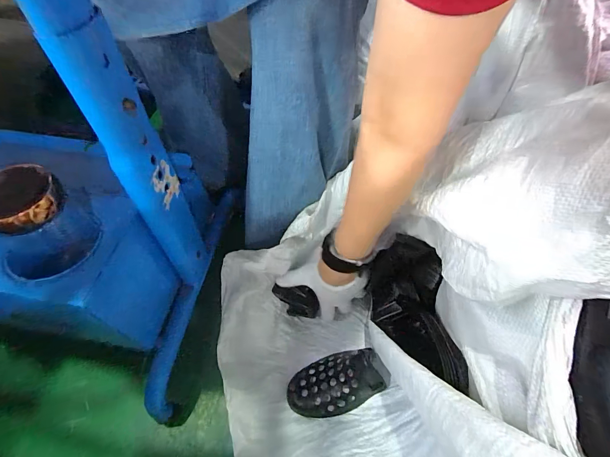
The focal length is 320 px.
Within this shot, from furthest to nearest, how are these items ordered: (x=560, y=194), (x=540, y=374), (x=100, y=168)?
(x=100, y=168) → (x=540, y=374) → (x=560, y=194)

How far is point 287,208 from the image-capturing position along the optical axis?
0.457 m

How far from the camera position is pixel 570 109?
26.8 centimetres

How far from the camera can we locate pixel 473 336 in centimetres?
34.2

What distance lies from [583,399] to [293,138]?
13.00 inches

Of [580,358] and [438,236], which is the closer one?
[580,358]

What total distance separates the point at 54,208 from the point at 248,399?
1.117ft

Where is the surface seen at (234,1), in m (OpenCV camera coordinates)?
(-0.060, -0.194, 0.273)

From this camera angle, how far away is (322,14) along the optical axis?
26.1 centimetres

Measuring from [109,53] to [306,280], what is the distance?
0.344 meters

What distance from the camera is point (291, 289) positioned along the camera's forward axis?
0.487 m

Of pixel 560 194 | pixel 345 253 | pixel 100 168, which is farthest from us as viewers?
pixel 100 168

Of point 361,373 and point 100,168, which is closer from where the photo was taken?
point 361,373

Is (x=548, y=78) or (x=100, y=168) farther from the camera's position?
(x=100, y=168)

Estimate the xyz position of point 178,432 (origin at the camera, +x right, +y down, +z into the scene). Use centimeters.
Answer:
(-17.7, 28.7, 44.8)

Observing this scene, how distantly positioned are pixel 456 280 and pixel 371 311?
0.229 m

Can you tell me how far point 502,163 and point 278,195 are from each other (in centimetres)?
26.0

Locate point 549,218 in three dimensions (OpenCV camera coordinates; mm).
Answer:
(158, -6, 206)

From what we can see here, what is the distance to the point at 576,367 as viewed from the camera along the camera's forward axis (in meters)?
0.227

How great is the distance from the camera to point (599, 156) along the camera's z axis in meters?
0.190

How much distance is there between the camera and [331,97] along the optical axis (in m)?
0.340

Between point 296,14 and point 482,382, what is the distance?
362 millimetres

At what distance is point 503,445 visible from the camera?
224mm
